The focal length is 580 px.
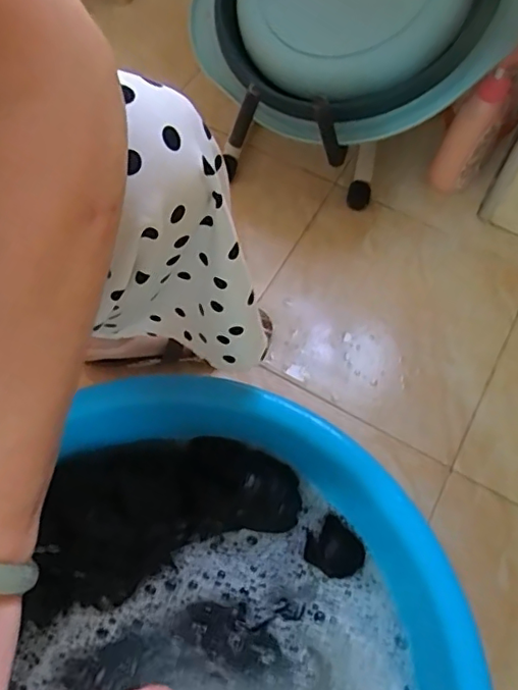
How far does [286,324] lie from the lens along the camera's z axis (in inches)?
29.56

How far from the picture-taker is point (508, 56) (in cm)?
61.7

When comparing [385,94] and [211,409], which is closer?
[211,409]

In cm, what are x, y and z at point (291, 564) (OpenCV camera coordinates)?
(2.9, 20.0, 54.9)

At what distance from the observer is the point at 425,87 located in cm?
62.2

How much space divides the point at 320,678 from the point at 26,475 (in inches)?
14.51

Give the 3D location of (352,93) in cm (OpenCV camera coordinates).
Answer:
(10.5, -28.2, 63.4)

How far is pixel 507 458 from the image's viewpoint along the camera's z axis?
0.67 metres

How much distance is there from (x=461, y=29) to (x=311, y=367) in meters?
0.41

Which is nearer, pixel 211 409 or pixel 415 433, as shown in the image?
pixel 211 409

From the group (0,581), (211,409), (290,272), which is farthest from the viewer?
(290,272)

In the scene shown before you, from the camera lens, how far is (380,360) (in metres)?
0.73

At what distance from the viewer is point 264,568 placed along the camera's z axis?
0.55 meters

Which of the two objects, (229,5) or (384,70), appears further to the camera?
(229,5)

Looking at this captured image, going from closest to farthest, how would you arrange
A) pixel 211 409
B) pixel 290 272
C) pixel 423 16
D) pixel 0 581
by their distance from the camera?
pixel 0 581 → pixel 211 409 → pixel 423 16 → pixel 290 272

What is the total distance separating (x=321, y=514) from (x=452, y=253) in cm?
40.6

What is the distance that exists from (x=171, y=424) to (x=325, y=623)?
222 millimetres

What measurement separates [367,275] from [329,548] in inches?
14.44

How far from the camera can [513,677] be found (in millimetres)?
583

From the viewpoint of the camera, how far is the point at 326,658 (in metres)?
0.52

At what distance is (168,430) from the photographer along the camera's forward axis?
572mm

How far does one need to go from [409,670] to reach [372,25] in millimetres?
642

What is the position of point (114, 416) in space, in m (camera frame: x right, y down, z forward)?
(-0.134, 0.066, 0.548)
